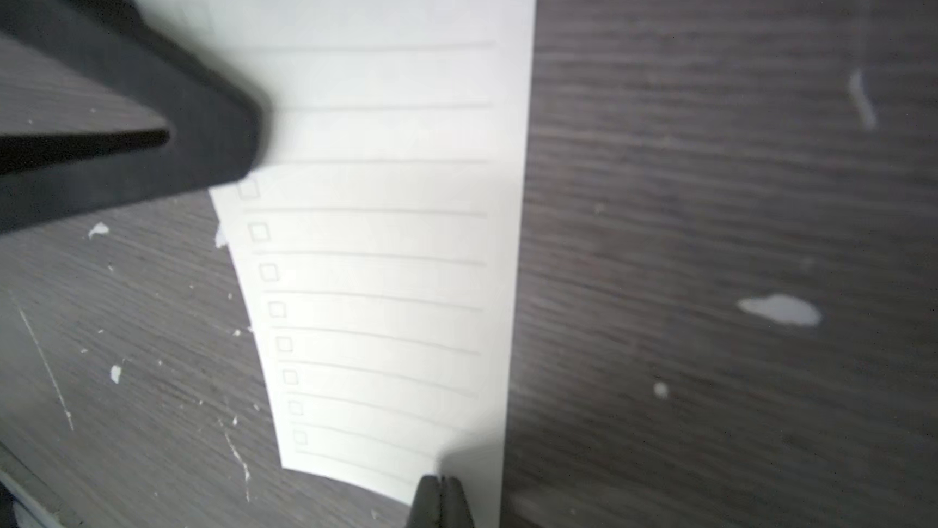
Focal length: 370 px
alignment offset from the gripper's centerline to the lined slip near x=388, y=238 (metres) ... 0.015 left, 0.060 up
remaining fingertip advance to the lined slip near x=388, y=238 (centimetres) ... 1.4
